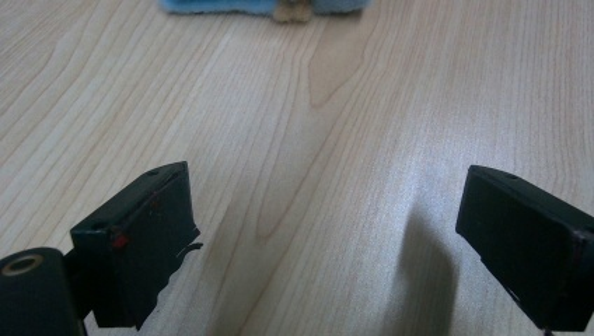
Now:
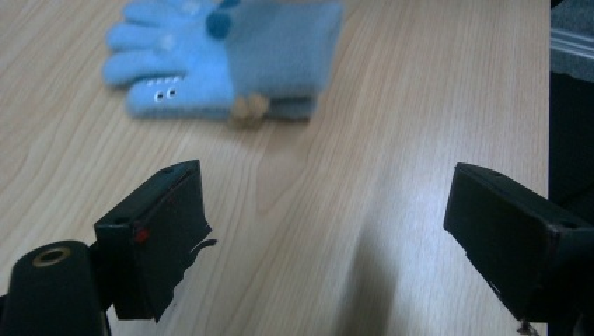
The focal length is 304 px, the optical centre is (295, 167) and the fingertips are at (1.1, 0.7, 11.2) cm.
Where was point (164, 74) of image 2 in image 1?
out of view
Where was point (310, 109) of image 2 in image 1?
[364, 2]
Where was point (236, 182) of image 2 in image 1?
[285, 77]
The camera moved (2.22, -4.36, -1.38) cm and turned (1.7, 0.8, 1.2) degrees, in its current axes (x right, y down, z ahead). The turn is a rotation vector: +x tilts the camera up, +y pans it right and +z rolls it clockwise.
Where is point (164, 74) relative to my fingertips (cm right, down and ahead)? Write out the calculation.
Match in image 1: out of view, so can't triangulate
Depth by eye ≈ 16.2 cm
Right of the camera = (x - centre x) · depth / focal length = (164 - 295) · 16.2 / 304 = -7.0 cm
Down from the camera = (y - centre y) · depth / focal length = (74 - 167) · 16.2 / 304 = -5.0 cm
From the fingertips = (right, down, depth) - fingertips = (-7.0, -5.0, 16.2) - (1.1, 0.7, 11.2) = (-8.1, -5.7, 5.0) cm
Would closing now pinch that exact spot? no
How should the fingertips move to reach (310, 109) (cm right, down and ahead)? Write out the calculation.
Match in image 1: (364, 2)
Lens distortion: small
Without the rotation = (364, 2) rotated by (-1.7, -0.8, -1.2) degrees = (355, 13)
Disparity in y = 13 - 109 = -96 px
Pixels from centre = 13 - 167 = -154 px
Depth = (focal length · move down - pixels from centre · move ahead) / disparity = (304 · (-4.36) - (-154) · (-1.38)) / (-96) = (-1325.44 - 212.52) / (-96) = -1537.96 / (-96) = 16.0 cm
Right of the camera = (x - centre x) · depth / focal length = (310 - 295) · 16.0 / 304 = 0.8 cm
Down from the camera = (y - centre y) · depth / focal length = (109 - 167) · 16.0 / 304 = -3.1 cm
From the fingertips = (right, down, depth) - fingertips = (0.8, -3.1, 16.0) - (1.1, 0.7, 11.2) = (-0.3, -3.8, 4.8) cm
Would closing now pinch that exact spot? no
